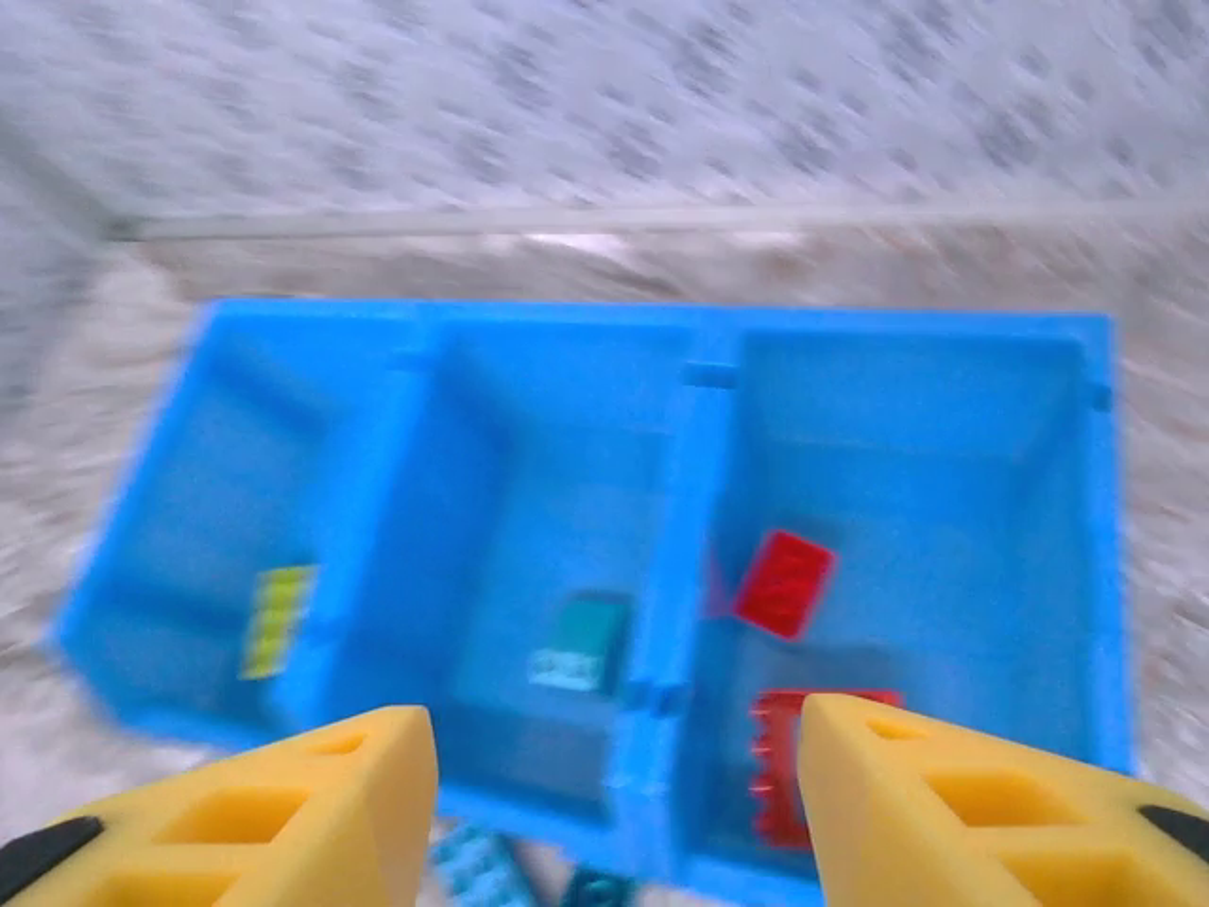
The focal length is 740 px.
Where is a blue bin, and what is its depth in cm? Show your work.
Location: (567, 327)
Edge pixels: (591, 865), (602, 306)
Span in the image = sqrt((602 - 591)^2 + (865 - 306)^2) = 559 px
Real span ≈ 24.5 cm
Depth = focal length * real span / span in the image = 740 * 24.5 / 559 = 32.4 cm
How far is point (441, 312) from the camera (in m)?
0.375
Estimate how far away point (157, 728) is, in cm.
38.6
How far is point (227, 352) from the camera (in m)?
0.432
